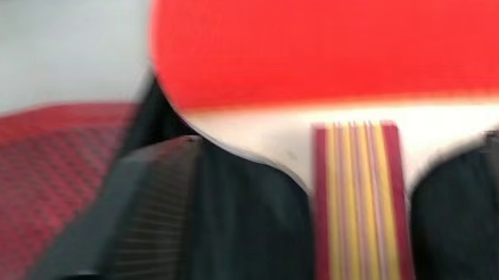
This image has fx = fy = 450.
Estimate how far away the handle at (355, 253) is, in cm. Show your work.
Physical size ≈ 2.5 cm
Edge pixels: (316, 253), (409, 253)
Size in the image = 409 - 316 = 93 px
Distance from the camera = focal length · physical size / size in the image = 450 · 2.5 / 93 = 12.1 cm
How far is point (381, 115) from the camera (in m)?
0.147
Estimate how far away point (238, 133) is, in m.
0.154
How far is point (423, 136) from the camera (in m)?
0.142
